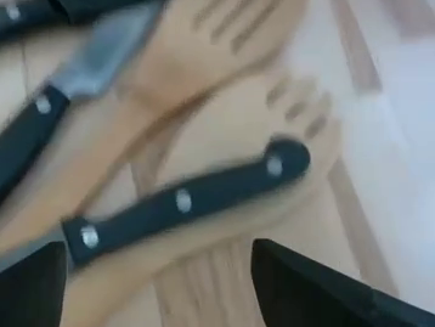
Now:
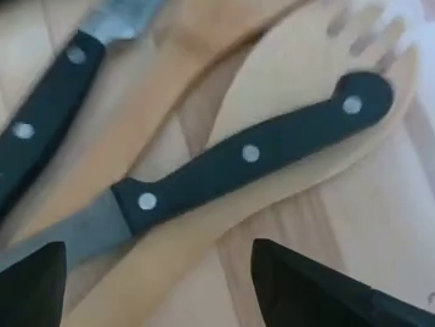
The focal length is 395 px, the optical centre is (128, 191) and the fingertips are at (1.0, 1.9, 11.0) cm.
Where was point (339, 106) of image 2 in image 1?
[265, 163]
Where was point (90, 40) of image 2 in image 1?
[56, 93]
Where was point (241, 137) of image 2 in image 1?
[181, 185]
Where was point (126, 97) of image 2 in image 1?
[83, 145]
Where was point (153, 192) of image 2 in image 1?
[96, 230]
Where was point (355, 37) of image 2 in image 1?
[289, 105]
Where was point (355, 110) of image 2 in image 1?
[277, 167]
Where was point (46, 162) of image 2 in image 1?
[2, 199]
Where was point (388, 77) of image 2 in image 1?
[312, 142]
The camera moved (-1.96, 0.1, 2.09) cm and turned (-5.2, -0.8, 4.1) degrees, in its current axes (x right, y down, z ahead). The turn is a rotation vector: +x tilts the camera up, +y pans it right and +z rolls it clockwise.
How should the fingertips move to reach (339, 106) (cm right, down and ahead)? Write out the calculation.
In image 1: (265, 163)
Lens distortion: small
With the camera's turn undone = (265, 163) rotated by (5.2, 0.8, -4.1) degrees = (269, 116)
Disparity in x = 269 - 339 = -70 px
Pixels from centre = 269 - 128 = 141 px
Depth = (focal length * move right - pixels from centre * move ahead) / disparity = (395 * (-1.96) - 141 * 2.09) / (-70) = (-774.2 - 294.69) / (-70) = -1068.89 / (-70) = 15.3 cm
Right of the camera = (x - centre x) * depth / focal length = (339 - 128) * 15.3 / 395 = 8.2 cm
Down from the camera = (y - centre y) * depth / focal length = (106 - 191) * 15.3 / 395 = -3.3 cm
From the fingertips = (right, down, depth) - fingertips = (8.2, -3.3, 15.3) - (1.0, 1.9, 11.0) = (7.2, -5.2, 4.3) cm
Between the fingers? no
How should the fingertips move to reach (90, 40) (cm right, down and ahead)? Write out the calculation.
In image 1: (56, 93)
Lens distortion: small
With the camera's turn undone = (56, 93) rotated by (5.2, 0.8, -4.1) degrees = (52, 60)
Disparity in x = 52 - 90 = -38 px
Pixels from centre = 52 - 128 = -76 px
Depth = (focal length * move right - pixels from centre * move ahead) / disparity = (395 * (-1.96) - (-76) * 2.09) / (-38) = (-774.2 - (-158.84)) / (-38) = -615.36 / (-38) = 16.2 cm
Right of the camera = (x - centre x) * depth / focal length = (90 - 128) * 16.2 / 395 = -1.6 cm
Down from the camera = (y - centre y) * depth / focal length = (40 - 191) * 16.2 / 395 = -6.2 cm
From the fingertips = (right, down, depth) - fingertips = (-1.6, -6.2, 16.2) - (1.0, 1.9, 11.0) = (-2.6, -8.1, 5.2) cm
Between the fingers? no
